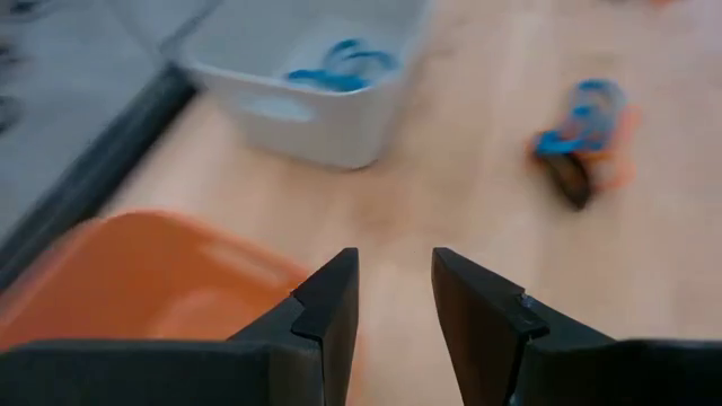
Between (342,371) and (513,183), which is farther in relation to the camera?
(513,183)

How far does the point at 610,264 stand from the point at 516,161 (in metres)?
0.092

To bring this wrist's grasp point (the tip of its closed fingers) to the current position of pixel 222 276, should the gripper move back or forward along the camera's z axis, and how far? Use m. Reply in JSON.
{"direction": "forward", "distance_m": 0.094}

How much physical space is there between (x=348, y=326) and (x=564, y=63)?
0.339 m

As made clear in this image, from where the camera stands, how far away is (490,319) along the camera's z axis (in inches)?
2.77

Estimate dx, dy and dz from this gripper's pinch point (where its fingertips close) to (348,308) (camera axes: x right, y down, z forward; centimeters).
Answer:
(-1.4, 0.3, -3.1)

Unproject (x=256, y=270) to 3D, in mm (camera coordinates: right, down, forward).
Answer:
(-51, 30, 173)

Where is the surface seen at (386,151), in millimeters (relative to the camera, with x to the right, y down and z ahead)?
(17, -42, 282)

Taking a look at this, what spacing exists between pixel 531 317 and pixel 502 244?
181mm

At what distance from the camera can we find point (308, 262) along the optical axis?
23.8 cm

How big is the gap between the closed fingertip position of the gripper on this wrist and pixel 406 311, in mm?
118

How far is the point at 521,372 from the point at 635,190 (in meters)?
0.254

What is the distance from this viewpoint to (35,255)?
0.784ft

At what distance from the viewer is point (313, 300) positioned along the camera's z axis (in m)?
0.072

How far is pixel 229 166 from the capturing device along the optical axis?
0.285m

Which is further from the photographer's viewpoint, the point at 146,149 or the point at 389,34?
the point at 389,34

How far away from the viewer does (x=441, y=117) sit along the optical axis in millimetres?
297

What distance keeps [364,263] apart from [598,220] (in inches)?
6.20

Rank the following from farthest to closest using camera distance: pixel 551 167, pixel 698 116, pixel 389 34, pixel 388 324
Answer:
pixel 389 34, pixel 698 116, pixel 551 167, pixel 388 324

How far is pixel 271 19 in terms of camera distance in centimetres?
31.4

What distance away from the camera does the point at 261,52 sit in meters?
0.313

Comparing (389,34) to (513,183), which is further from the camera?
(389,34)

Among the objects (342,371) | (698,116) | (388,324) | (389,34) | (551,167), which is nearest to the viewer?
(342,371)

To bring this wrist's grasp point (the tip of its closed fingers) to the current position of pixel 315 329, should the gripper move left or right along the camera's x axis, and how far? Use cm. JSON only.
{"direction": "left", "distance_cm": 1.8}

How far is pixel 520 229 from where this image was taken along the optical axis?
0.790ft

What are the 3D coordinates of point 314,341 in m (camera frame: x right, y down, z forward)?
(-0.008, 0.021, 0.057)

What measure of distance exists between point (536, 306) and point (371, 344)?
6.09 inches
